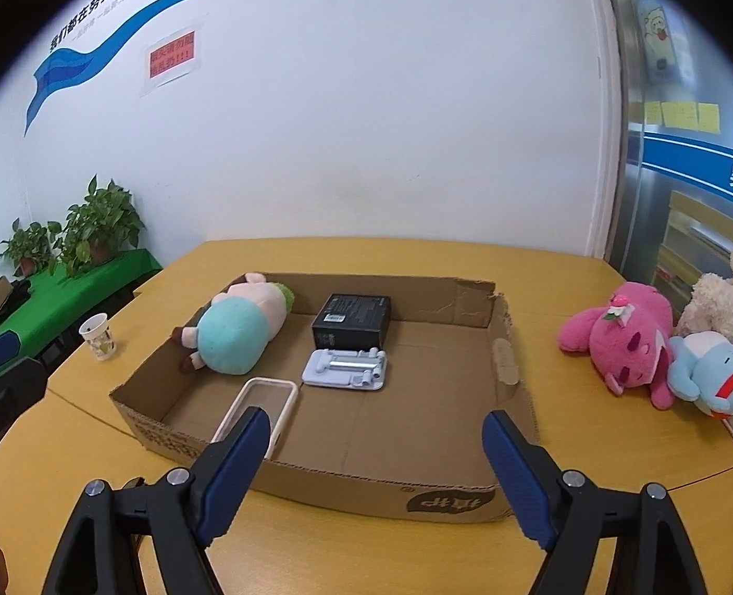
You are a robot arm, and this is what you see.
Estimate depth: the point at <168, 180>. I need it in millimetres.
960 mm.
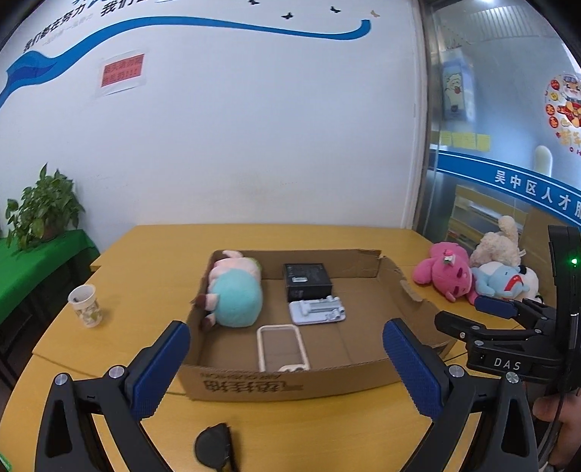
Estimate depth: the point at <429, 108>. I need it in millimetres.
895 mm.
